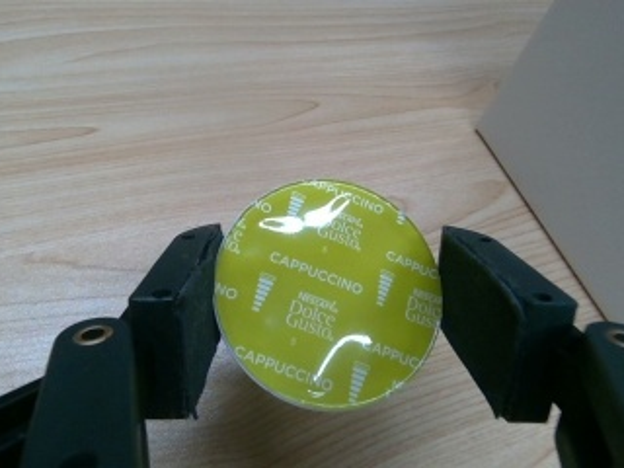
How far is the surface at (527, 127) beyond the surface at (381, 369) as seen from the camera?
It's 3.9 in deeper.
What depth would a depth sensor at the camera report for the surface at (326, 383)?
It's about 3.0 in away.
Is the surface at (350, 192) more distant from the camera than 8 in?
no
